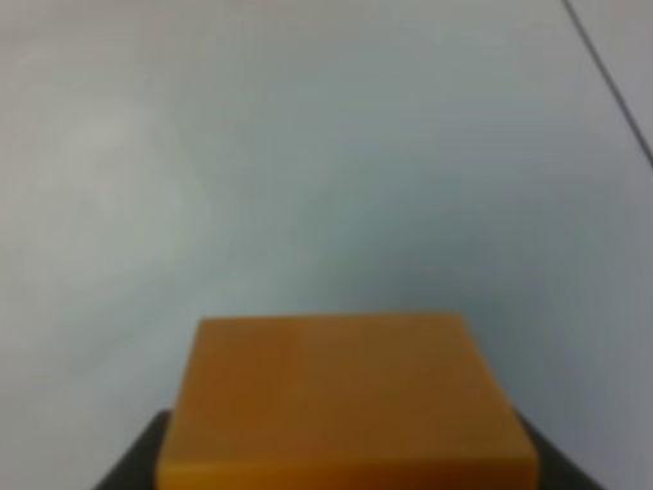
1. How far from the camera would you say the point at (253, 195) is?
28.7cm
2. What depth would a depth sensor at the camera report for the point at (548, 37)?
29.3cm
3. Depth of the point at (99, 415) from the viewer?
28.7cm
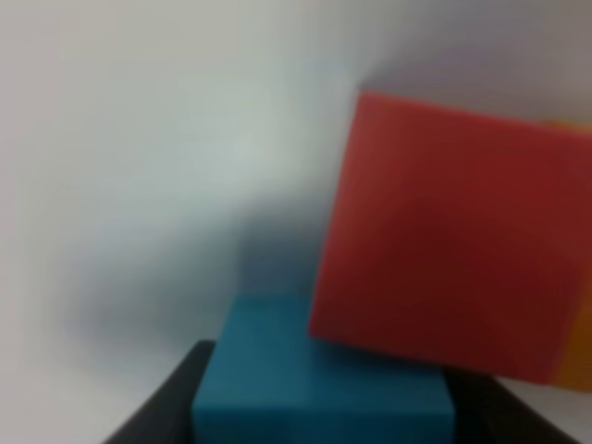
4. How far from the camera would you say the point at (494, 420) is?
10.6cm
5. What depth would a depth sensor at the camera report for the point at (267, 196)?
14.3cm
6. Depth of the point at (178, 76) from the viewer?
13.8cm
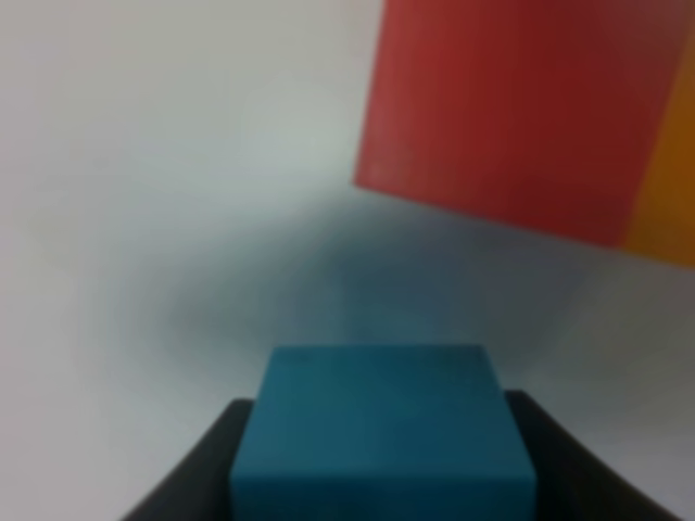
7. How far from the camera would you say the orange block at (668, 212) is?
15.6cm
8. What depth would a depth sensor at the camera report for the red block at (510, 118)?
15.5cm
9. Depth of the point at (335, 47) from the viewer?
15.0cm
